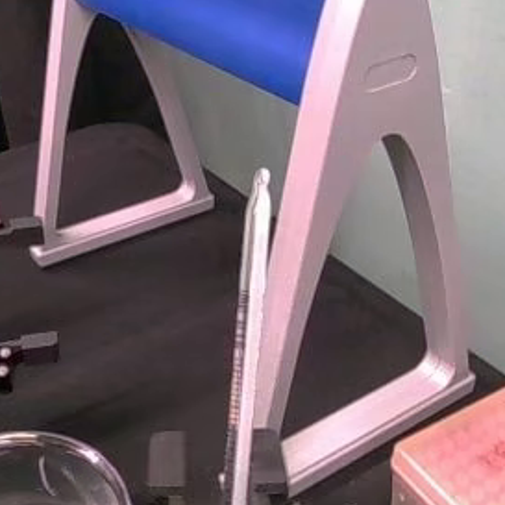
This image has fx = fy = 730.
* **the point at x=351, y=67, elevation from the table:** 22.8 cm.
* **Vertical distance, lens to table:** 32.7 cm.
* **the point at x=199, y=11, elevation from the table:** 22.5 cm.
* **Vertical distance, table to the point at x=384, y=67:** 22.4 cm.
